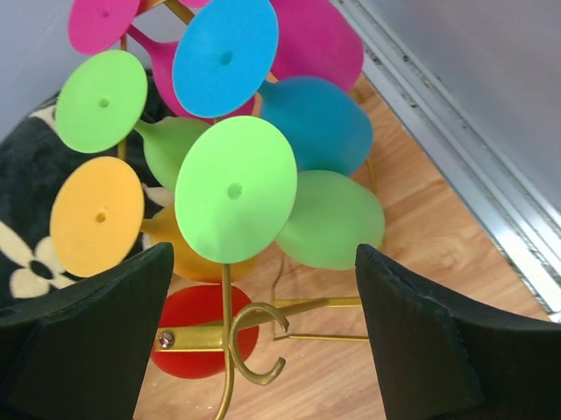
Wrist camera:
Query: Range to the spot at [486, 246]?
Result: 15.9 inches
Query: Roughly how far is the spot at [543, 89] from the spot at [283, 120] in the actual scene?
Result: 8.7 inches
Query: Distance of the spot at [193, 304] from the lens?
Result: 12.0 inches
